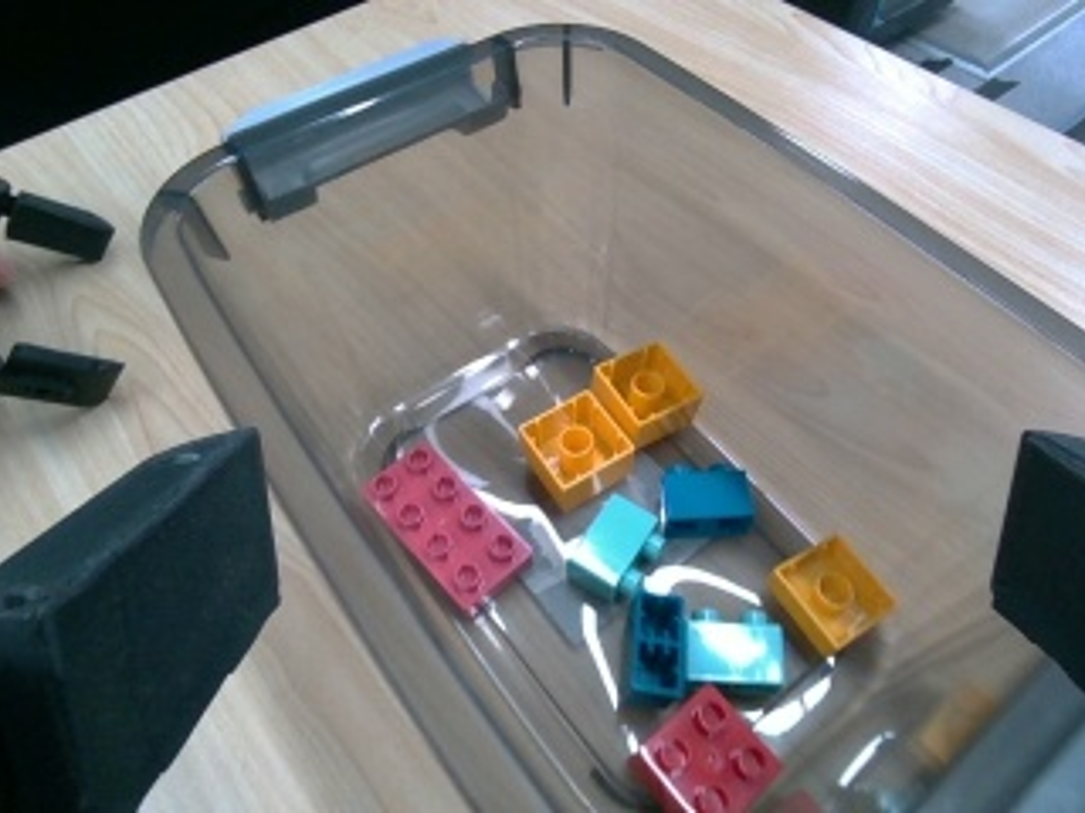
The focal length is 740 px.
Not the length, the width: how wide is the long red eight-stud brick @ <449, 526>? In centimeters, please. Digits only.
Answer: 3.0
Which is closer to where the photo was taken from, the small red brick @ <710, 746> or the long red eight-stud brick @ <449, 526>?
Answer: small red brick
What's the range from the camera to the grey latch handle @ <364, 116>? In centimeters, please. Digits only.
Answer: 23.1
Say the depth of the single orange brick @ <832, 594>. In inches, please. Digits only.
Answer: 10.0
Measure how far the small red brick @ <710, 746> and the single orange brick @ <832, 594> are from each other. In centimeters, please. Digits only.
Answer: 7.1
